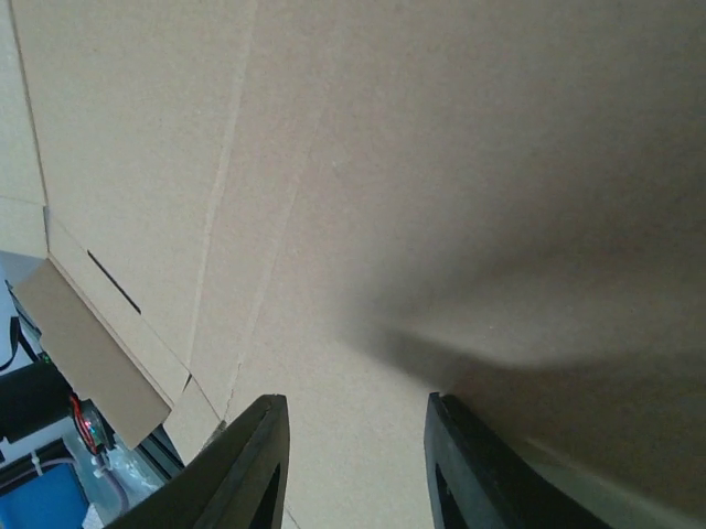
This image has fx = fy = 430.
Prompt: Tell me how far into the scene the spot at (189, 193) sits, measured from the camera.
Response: Approximately 14.8 centimeters.

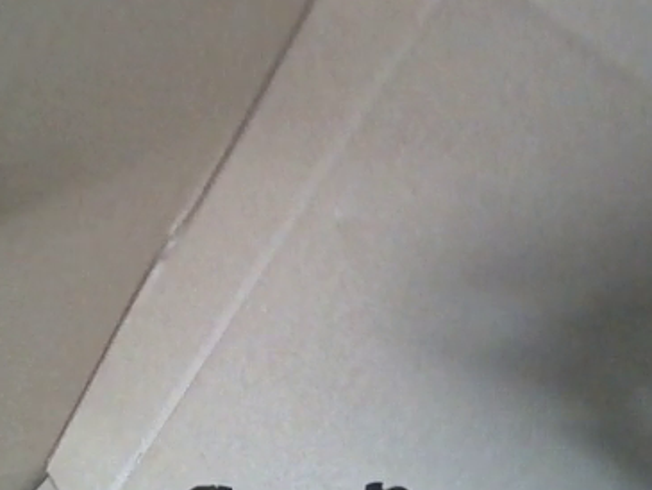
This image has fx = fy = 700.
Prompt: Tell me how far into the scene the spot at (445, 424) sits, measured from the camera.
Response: Approximately 12.8 centimeters.

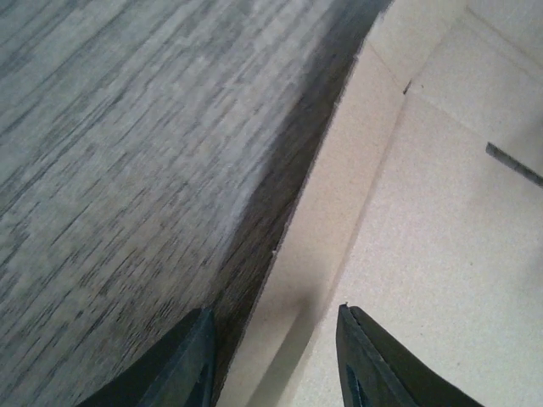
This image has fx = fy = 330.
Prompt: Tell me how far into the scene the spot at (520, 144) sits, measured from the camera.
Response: Approximately 13.1 centimeters.

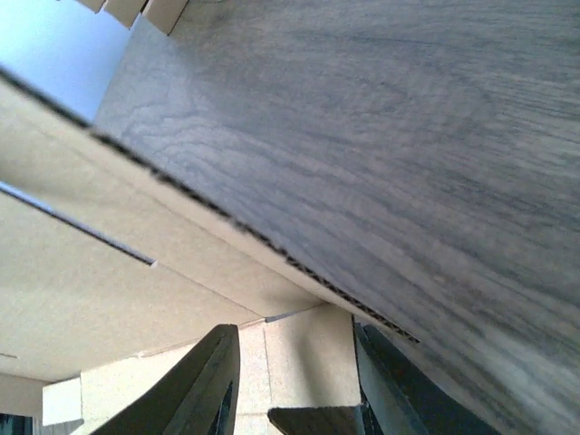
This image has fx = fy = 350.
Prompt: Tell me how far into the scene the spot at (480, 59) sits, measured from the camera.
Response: Approximately 12.0 centimeters.

